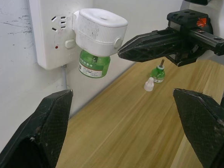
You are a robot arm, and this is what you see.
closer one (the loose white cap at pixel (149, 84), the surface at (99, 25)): the surface at (99, 25)
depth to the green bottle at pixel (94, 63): 196mm
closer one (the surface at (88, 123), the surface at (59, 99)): the surface at (59, 99)
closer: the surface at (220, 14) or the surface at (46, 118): the surface at (46, 118)
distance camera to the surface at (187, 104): 86mm
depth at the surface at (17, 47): 183mm
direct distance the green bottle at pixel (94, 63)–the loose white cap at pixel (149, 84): 296mm
